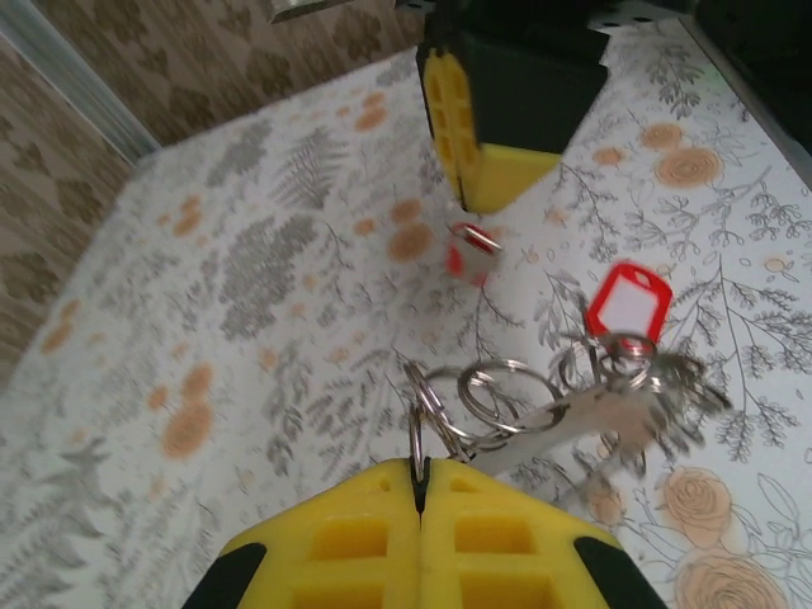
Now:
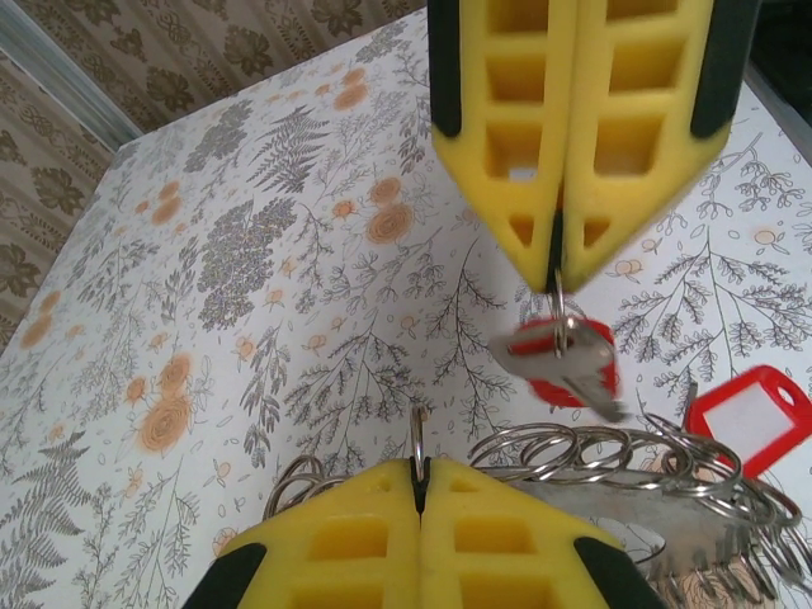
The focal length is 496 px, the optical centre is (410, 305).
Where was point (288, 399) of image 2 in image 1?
[310, 409]
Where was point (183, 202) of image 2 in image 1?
[204, 216]
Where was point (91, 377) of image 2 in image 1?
[112, 384]
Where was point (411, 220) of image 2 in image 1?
[431, 240]
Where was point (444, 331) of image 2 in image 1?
[465, 348]
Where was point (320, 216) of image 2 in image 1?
[341, 233]
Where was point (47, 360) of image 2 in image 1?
[67, 367]
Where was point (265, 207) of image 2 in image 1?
[286, 223]
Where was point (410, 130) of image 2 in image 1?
[429, 153]
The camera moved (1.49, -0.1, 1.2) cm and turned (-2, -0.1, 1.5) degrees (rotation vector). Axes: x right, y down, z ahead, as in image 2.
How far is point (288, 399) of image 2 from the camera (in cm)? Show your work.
Same point in image 1: (310, 409)
Lens distortion: small
Corrected for the turn = (310, 409) rotated by (2, 0.1, -1.5) degrees = (314, 394)
Disparity in x = 314 - 288 = 26 px
Pixels from centre = 314 - 410 = -96 px
Depth = (focal length × move right - pixels from centre × move ahead) / disparity = (496 × 1.49 - (-96) × 1.2) / 26 = (739.04 - (-115.2)) / 26 = 854.24 / 26 = 32.9 cm
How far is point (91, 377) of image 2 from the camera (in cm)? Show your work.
Same point in image 1: (112, 384)
Lens distortion: small
Corrected for the turn = (112, 384) rotated by (2, 0.1, -1.5) degrees = (117, 374)
Disparity in x = 117 - 91 = 26 px
Pixels from centre = 117 - 410 = -293 px
Depth = (focal length × move right - pixels from centre × move ahead) / disparity = (496 × 1.49 - (-293) × 1.2) / 26 = (739.04 - (-351.6)) / 26 = 1090.64 / 26 = 41.9 cm
